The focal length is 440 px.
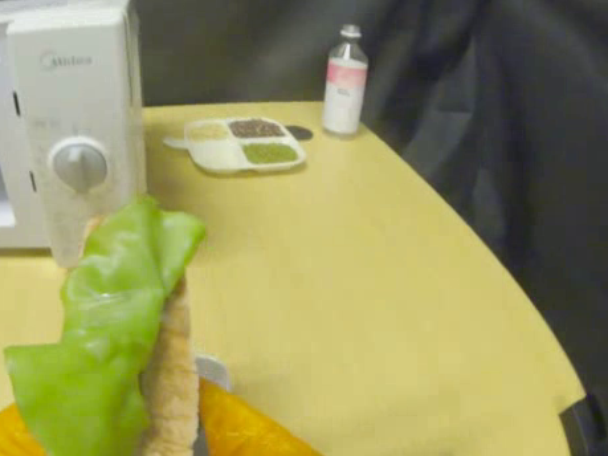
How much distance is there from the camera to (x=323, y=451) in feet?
0.922

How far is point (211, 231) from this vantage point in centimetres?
46.2

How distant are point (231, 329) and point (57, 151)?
0.223 metres

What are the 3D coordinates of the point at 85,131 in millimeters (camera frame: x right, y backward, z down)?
(-156, -272, -81)

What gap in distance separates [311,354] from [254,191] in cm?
26.7

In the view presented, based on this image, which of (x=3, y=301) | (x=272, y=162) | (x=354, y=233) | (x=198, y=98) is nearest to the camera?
(x=3, y=301)

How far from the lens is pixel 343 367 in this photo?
349 millimetres

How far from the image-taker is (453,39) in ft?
2.707

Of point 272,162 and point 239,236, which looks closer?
point 239,236

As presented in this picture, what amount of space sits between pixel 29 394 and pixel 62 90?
10.05 inches

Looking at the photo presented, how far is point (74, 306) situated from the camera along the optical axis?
3.47 inches

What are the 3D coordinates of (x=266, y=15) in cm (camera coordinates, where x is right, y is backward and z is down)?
(-3.3, -66.5, -41.5)

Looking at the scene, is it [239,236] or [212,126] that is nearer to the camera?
[239,236]

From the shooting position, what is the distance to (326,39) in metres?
0.737

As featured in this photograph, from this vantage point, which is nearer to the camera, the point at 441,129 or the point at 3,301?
the point at 3,301

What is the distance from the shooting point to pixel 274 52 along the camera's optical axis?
0.721 meters

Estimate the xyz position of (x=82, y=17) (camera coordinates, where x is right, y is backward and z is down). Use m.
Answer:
(-0.133, -0.220, -0.160)

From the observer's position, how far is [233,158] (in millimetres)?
580

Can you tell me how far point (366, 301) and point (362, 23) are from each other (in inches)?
23.79

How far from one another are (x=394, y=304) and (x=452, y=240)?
0.160 meters

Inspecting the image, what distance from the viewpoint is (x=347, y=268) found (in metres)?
0.452

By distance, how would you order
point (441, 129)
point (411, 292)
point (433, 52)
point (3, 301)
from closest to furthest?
point (3, 301) → point (411, 292) → point (433, 52) → point (441, 129)

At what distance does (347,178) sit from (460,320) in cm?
28.6
